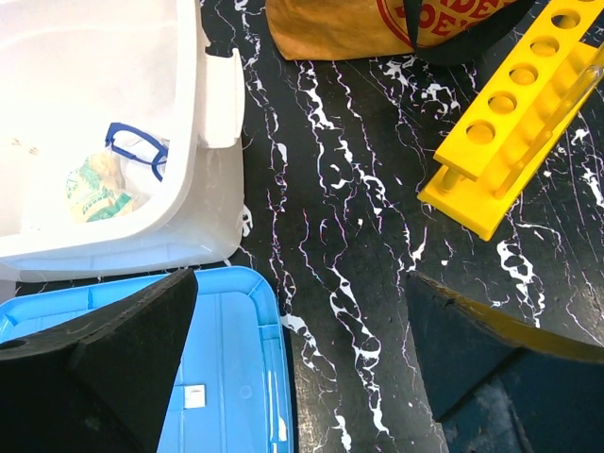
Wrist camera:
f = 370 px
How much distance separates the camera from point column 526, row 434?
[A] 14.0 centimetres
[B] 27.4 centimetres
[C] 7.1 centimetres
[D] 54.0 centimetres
C
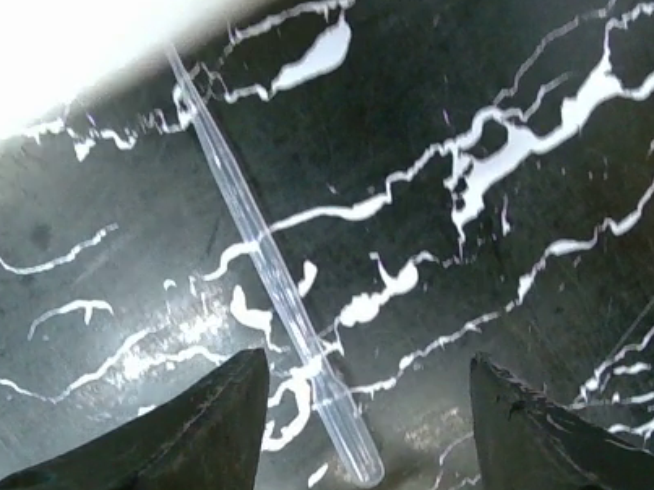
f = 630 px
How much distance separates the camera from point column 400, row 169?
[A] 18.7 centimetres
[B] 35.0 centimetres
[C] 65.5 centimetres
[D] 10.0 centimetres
A
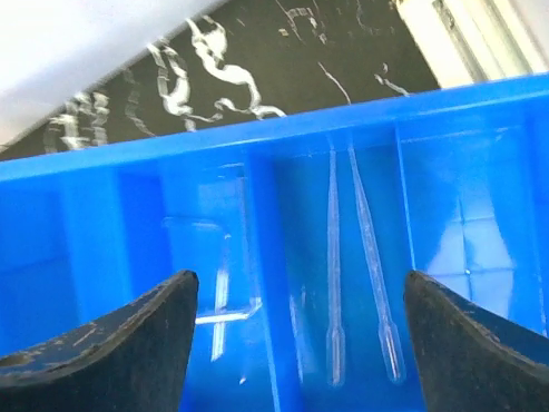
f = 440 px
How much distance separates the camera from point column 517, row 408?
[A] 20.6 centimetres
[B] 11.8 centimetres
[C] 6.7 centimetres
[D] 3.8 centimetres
C
